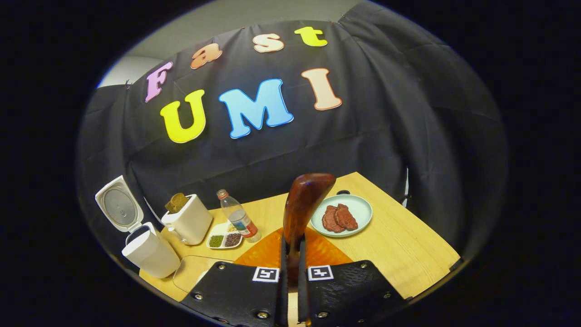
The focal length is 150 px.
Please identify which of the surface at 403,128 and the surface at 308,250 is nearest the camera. surface at 308,250
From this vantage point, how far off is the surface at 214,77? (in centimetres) 61.8
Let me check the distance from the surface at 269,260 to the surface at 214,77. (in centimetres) 96.1
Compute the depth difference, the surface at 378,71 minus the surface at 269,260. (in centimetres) 46.5
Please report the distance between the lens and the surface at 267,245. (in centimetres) 10.0
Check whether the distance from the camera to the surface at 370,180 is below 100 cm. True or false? true
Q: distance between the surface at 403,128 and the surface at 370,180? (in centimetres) 39.9
